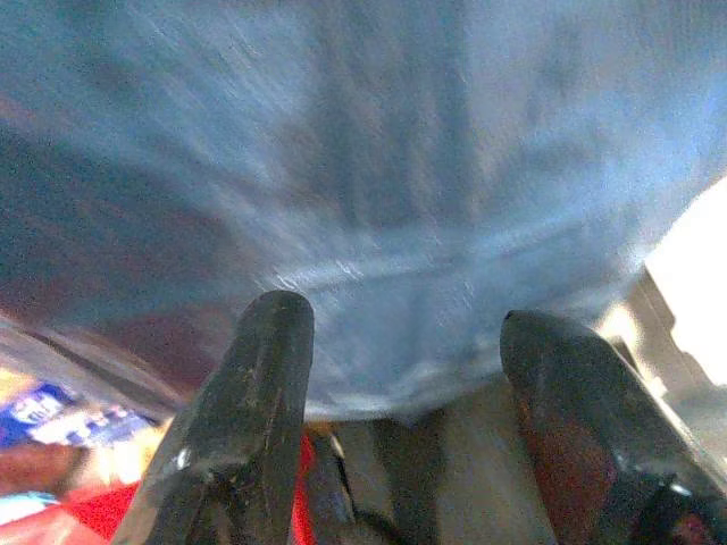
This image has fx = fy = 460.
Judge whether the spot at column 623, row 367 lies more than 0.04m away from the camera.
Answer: Yes.
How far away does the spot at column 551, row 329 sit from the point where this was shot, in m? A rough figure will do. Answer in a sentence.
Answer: Measured from the camera, the spot at column 551, row 329 is 0.08m away.
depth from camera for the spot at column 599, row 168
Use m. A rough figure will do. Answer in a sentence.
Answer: The spot at column 599, row 168 sits 0.17m from the camera.
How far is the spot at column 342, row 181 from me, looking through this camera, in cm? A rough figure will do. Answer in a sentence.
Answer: The distance from the camera to the spot at column 342, row 181 is 14cm.
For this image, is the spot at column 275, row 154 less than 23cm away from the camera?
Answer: Yes.
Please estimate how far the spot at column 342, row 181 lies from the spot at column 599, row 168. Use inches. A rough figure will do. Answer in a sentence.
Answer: The actual distance between the spot at column 342, row 181 and the spot at column 599, row 168 is close to 4in.
